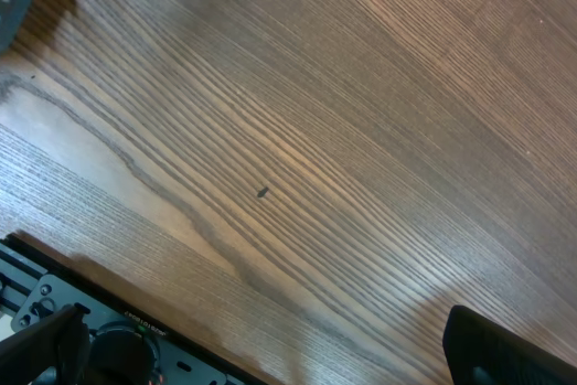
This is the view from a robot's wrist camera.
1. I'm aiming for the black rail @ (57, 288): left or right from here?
Left
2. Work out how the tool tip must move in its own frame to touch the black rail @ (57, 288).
Left: 188 mm, down: 141 mm, forward: 182 mm
